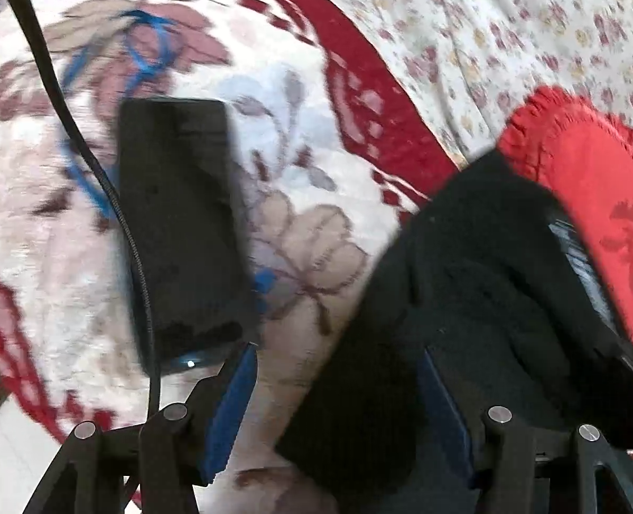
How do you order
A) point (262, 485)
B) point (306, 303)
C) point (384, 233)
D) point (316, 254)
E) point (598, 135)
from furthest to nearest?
point (598, 135) → point (384, 233) → point (316, 254) → point (306, 303) → point (262, 485)

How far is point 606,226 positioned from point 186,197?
43.8 cm

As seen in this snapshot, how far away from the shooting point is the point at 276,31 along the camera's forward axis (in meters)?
0.24

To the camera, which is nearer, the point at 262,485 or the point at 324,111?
the point at 262,485

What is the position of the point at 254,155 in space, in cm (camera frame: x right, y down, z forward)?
(-4.7, -7.6, 23.5)

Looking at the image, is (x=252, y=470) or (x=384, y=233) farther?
(x=384, y=233)

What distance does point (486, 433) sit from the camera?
0.07m

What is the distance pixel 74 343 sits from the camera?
14.5 centimetres

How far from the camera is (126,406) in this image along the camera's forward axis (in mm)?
148

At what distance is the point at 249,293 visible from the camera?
0.620 ft

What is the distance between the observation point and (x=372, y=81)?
1.029 ft

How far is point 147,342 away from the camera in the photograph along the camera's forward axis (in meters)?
0.15

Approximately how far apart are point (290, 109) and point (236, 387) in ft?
0.74

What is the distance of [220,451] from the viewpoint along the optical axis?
0.07 meters

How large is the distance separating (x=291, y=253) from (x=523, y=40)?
527mm

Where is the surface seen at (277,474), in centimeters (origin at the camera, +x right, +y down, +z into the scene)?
(-2.4, 12.0, 15.1)

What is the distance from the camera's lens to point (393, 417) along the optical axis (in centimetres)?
14.6

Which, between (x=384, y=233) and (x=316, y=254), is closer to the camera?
(x=316, y=254)

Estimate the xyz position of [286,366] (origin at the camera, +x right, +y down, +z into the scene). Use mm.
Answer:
(-18, 64, 182)

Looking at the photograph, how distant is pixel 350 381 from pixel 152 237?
131 millimetres

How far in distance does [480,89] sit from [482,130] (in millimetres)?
65

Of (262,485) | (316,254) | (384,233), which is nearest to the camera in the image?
(262,485)

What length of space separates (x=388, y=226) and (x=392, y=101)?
0.16 m
